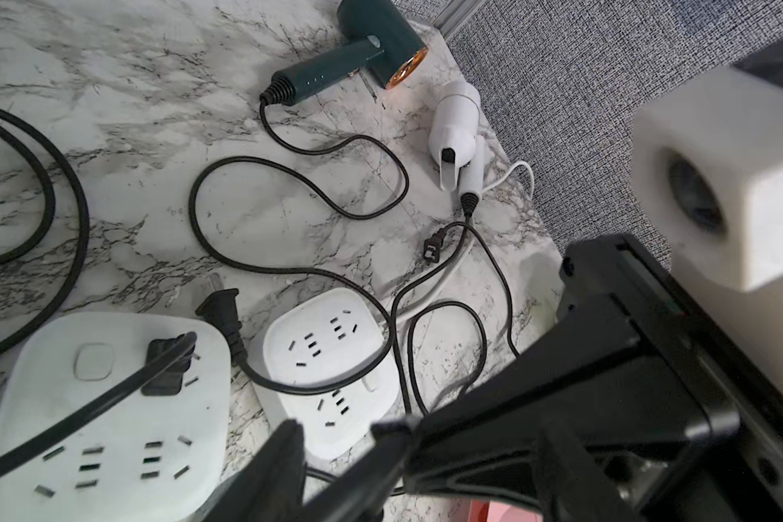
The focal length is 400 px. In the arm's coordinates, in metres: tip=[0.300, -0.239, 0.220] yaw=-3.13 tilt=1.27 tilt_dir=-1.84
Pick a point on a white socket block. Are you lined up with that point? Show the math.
White socket block: pixel (130, 475)
Where the gripper would land, going straight down: (400, 440)
Offset right in the image ≈ -0.023 m
Offset up in the image ≈ 0.009 m (measured parallel to the ground, though from here the point appears below the landing spot)
Image right, in the arm's axes = (cos(yaw), sin(yaw)) = (cos(-3.13), sin(-3.13)) = (-1.000, -0.012)
Image up, in the arm's axes = (-sin(yaw), cos(yaw)) = (0.012, -1.000)
Move = offset right × image right + offset up × image up = -0.023 × (-1.000, -0.012) + 0.009 × (0.012, -1.000) = (0.023, -0.009) m
Goal = tip + move = (0.300, -0.239) + (0.023, -0.009) = (0.323, -0.248) m
Length of the move = √(0.023² + (-0.009)²) = 0.025 m
Lined up (within 0.02 m)? 0.025 ≥ 0.02, so no
